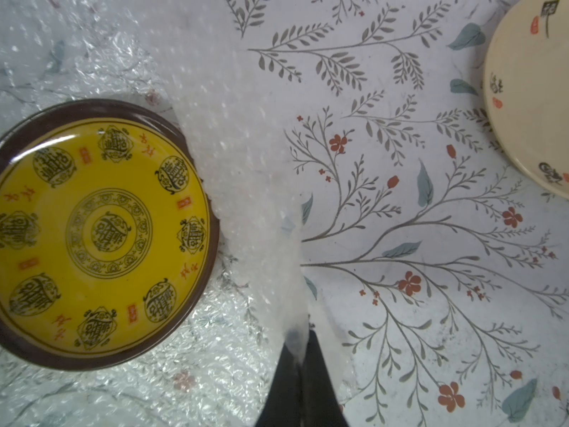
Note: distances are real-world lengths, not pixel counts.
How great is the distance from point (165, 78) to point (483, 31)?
25.0 cm

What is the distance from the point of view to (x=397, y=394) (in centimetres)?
16.0

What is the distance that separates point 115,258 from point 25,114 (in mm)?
115

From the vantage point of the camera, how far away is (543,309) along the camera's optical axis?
0.160 m

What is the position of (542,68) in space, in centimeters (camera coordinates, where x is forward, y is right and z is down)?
(17.2, 20.6, -10.8)

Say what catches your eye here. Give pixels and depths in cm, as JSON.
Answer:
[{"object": "yellow plate", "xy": [92, 233], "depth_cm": 17.2}]

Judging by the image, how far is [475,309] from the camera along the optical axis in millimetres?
162

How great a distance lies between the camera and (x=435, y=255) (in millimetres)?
165

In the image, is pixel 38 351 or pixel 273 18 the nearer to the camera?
pixel 38 351

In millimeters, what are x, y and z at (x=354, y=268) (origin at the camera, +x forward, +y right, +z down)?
(166, 50, 36)

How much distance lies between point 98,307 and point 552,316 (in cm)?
31.7

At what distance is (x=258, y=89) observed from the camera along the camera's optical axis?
177 millimetres

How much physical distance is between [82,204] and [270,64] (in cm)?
16.0

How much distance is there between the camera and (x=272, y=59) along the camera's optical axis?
17.9 centimetres

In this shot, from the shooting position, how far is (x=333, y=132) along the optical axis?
17.4cm

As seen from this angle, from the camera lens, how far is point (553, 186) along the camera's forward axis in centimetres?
14.8
